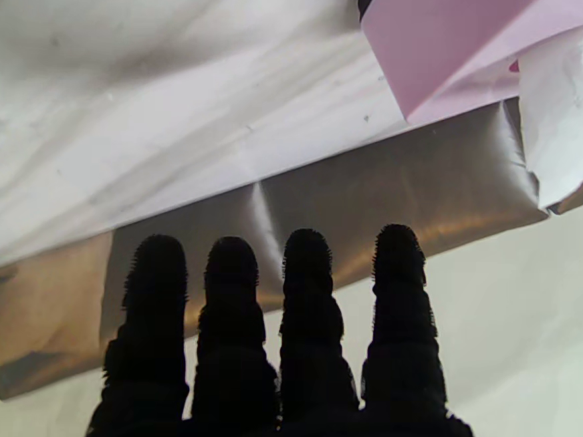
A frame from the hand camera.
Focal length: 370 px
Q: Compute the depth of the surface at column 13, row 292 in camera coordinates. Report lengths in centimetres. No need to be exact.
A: ~48 cm.
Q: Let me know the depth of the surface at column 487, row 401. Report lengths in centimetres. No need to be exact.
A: ~48 cm.
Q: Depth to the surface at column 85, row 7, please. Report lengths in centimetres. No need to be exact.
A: ~15 cm.
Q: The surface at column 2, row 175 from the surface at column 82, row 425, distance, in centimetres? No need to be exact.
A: ~33 cm.
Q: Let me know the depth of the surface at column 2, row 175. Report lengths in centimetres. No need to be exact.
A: ~26 cm.
